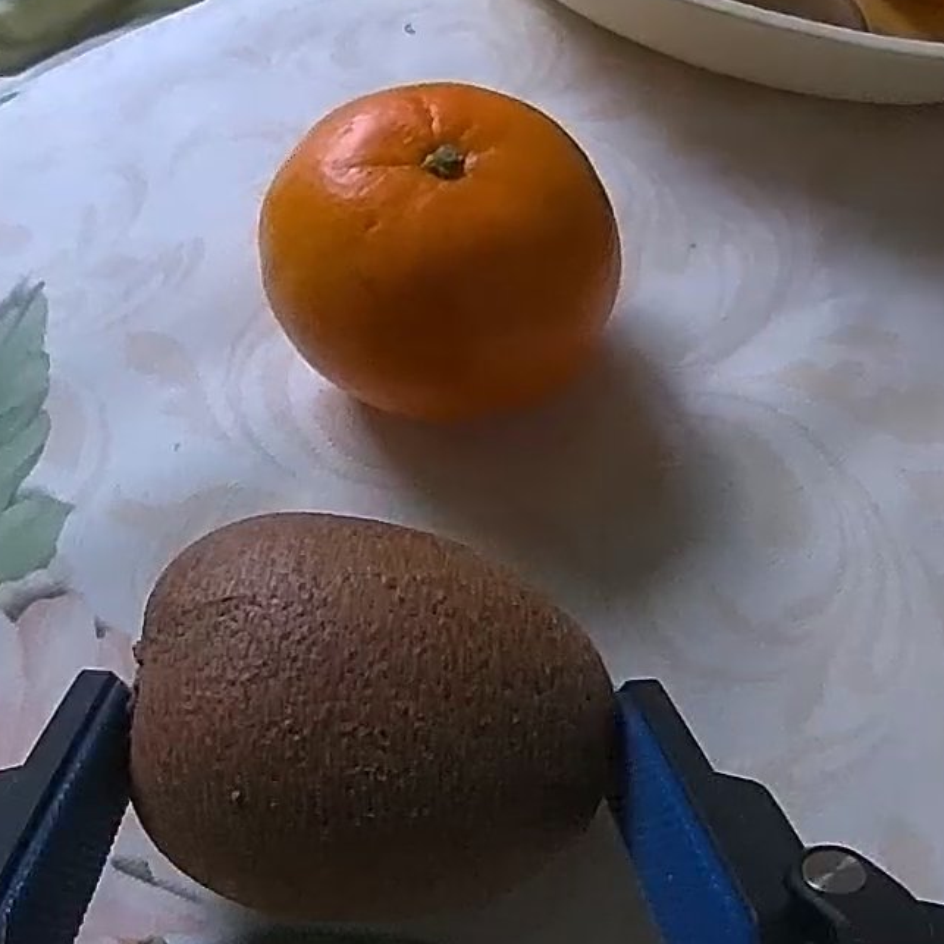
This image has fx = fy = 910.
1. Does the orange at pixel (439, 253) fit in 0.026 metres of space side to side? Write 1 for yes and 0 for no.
0
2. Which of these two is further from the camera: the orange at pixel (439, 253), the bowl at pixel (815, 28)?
the bowl
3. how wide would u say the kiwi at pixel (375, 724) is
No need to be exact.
roughly 0.06 metres
